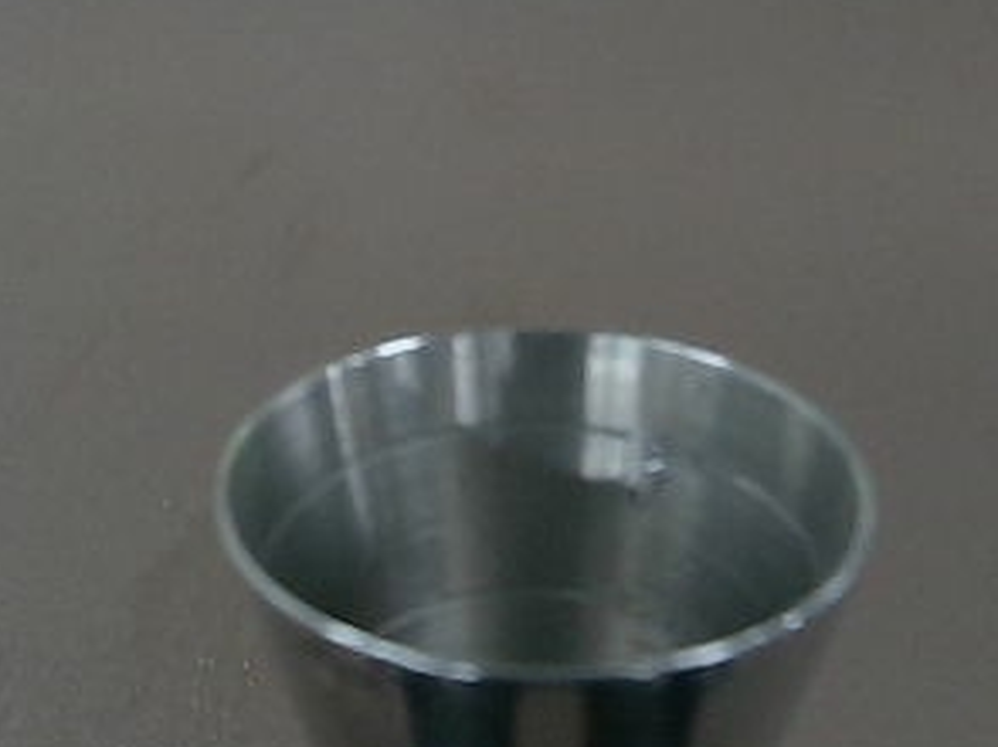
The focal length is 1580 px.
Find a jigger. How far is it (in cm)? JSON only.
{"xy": [548, 558], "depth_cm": 14.6}
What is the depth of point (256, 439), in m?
0.129
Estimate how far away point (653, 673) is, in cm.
10.3
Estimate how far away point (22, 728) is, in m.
0.283
